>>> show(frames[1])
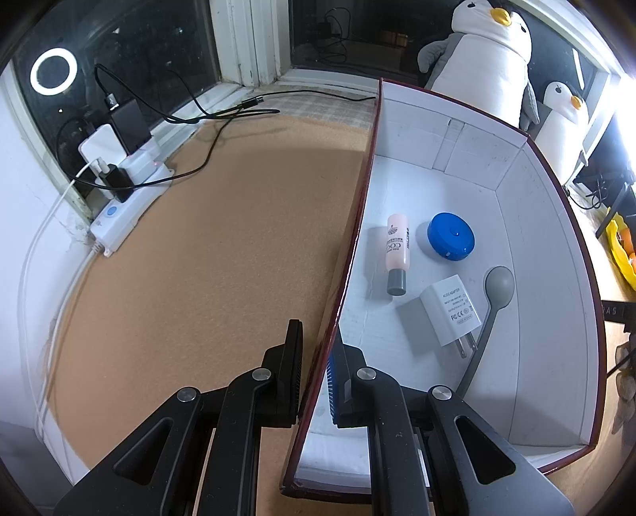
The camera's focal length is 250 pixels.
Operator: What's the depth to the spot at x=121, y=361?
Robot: about 0.155 m
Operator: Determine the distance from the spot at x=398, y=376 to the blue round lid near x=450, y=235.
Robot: about 0.132 m
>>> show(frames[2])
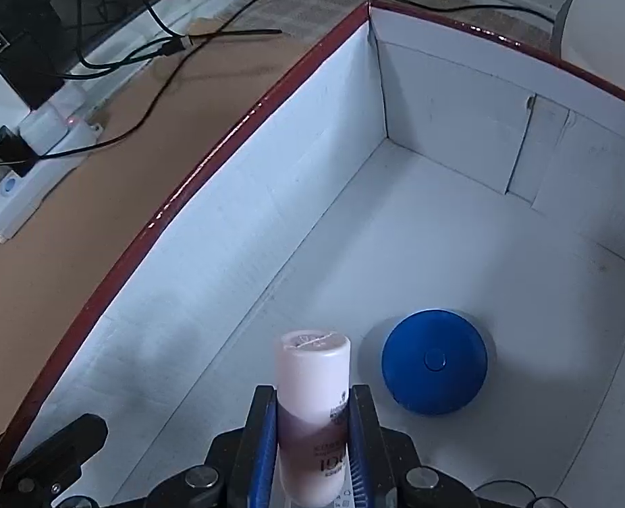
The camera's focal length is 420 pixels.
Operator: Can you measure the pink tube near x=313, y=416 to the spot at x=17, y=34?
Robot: about 0.376 m
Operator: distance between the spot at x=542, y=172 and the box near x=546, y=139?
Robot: about 0.024 m
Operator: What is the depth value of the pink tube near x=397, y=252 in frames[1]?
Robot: about 0.187 m
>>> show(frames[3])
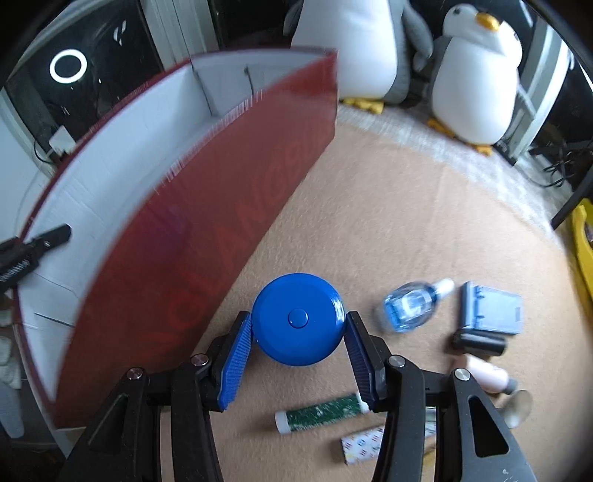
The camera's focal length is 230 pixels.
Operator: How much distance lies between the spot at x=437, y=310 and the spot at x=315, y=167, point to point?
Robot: about 0.165 m
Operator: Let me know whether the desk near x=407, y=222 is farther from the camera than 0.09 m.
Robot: yep
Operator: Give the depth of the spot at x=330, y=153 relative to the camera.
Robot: about 0.215 m
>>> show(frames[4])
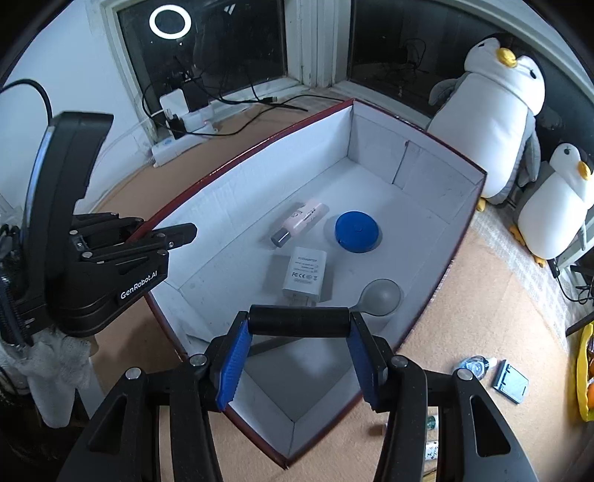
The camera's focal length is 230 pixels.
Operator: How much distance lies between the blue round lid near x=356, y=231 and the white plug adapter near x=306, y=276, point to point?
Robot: about 0.080 m
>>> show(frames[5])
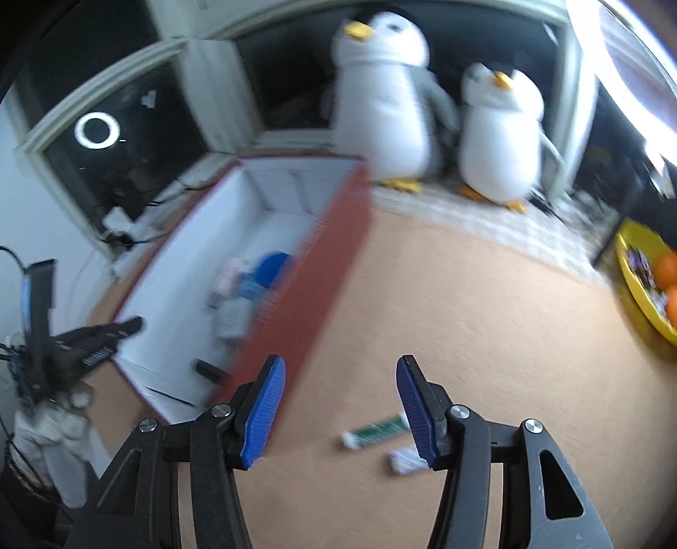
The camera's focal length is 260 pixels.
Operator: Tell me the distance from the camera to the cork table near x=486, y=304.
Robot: about 0.250 m
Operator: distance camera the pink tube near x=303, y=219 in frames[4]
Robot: about 0.249 m
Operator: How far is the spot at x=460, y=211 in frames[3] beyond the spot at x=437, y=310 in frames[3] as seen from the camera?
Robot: about 0.034 m
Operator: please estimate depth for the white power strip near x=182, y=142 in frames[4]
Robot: about 0.338 m
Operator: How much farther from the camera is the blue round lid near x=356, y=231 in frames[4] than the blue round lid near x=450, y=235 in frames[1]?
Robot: 0.044 m
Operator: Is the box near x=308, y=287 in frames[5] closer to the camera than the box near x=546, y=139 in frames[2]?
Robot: nope
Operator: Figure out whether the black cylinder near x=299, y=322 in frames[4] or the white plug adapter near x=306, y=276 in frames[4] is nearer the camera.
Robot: the black cylinder
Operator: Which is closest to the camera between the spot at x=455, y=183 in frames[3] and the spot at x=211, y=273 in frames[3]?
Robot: the spot at x=211, y=273 in frames[3]
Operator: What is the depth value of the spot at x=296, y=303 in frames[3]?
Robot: about 0.114 m
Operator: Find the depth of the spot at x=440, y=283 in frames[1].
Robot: about 0.168 m
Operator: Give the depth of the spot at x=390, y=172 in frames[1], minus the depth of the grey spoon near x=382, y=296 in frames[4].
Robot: 0.051 m
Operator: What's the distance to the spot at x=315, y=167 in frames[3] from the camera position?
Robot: about 0.207 m
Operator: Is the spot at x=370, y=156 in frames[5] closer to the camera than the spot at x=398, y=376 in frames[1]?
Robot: nope
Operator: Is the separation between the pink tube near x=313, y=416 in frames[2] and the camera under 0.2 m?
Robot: yep
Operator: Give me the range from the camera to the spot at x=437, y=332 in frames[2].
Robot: about 0.184 m
